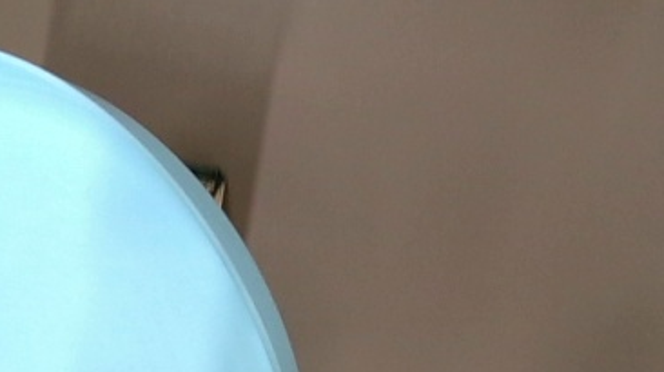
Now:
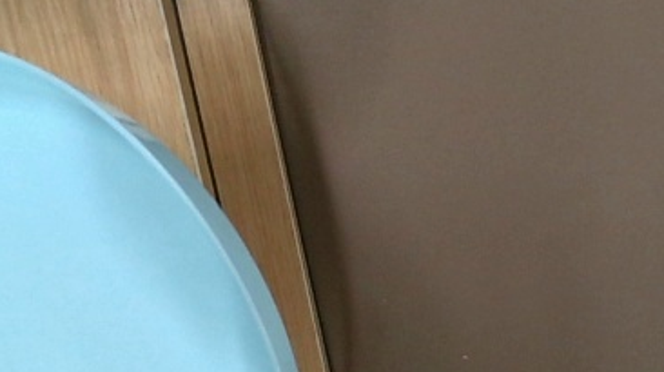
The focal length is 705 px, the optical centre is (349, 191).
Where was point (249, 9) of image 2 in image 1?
[219, 204]
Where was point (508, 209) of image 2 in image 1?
[331, 363]
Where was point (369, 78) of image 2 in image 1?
[277, 262]
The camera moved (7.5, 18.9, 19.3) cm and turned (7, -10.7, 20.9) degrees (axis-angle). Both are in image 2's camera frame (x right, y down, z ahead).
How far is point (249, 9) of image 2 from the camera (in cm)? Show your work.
Match in image 1: (219, 204)
Lens distortion: small
Corrected for the turn = (219, 204) rotated by (-7, 10.7, -20.9) degrees = (377, 310)
Disparity in y = 310 - 9 = 301 px
Pixels from centre = 310 - 191 = 119 px
Depth = (focal length * move down - pixels from centre * move ahead) / disparity = (705 * 18.9 - 119 * 19.3) / 301 = (13324.5 - 2296.7) / 301 = 11027.8 / 301 = 36.6 cm
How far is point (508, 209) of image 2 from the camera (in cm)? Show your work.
Match in image 1: (331, 363)
Lens distortion: small
Corrected for the turn = (331, 363) rotated by (-7, 10.7, -20.9) degrees = (546, 431)
Disparity in y = 431 - 209 = 222 px
Pixels from centre = 431 - 191 = 240 px
Depth = (focal length * move down - pixels from centre * move ahead) / disparity = (705 * 18.9 - 240 * 19.3) / 222 = (13324.5 - 4632) / 222 = 8692.5 / 222 = 39.2 cm
